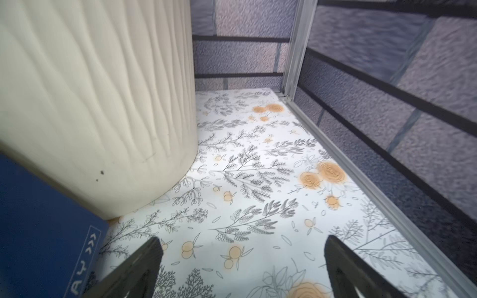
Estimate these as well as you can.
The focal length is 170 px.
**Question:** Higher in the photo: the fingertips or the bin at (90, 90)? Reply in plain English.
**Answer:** The bin at (90, 90) is higher in the photo.

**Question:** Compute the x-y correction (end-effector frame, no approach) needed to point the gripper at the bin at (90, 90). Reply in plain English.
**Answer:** 9.9 centimetres to the left and 7.2 centimetres up, roughly.

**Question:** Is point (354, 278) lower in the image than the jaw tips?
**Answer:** Yes.

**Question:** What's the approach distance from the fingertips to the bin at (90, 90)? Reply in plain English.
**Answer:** 5.0 centimetres or so.

